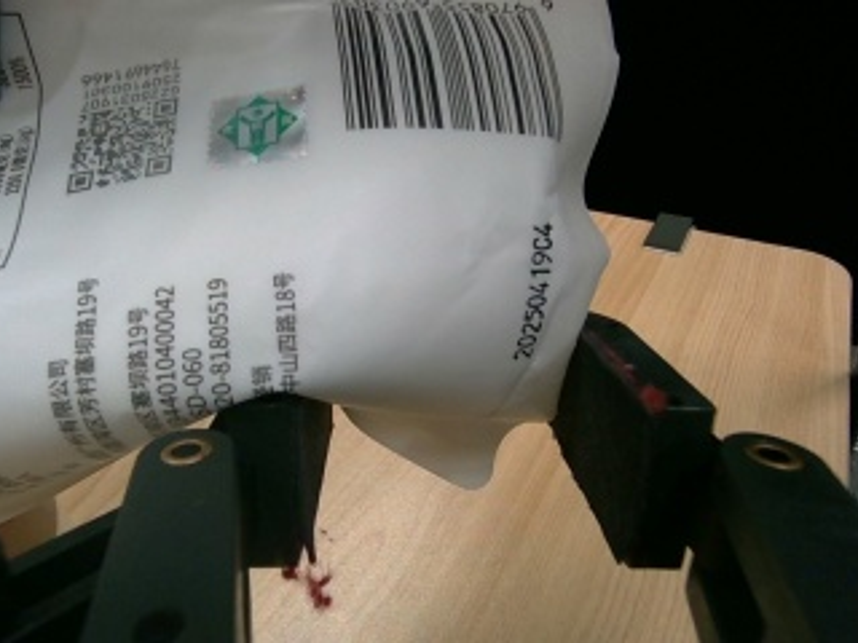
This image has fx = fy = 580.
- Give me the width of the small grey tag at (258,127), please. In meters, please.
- It's about 0.012 meters across.
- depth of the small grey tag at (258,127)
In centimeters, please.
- Maybe 7.2 centimeters.
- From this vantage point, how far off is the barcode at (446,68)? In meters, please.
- Its depth is about 0.074 meters.
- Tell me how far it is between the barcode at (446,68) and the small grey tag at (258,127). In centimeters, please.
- approx 2.5 centimeters
